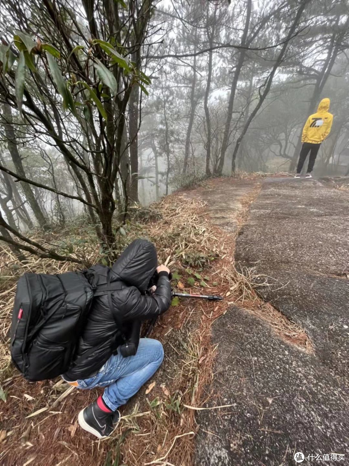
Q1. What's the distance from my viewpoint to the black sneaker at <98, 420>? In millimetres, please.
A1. The depth is 1044 mm.

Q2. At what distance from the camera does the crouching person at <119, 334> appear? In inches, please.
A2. It's 44.3 in away.

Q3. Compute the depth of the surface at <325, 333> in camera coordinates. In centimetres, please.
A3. Approximately 110.2 cm.

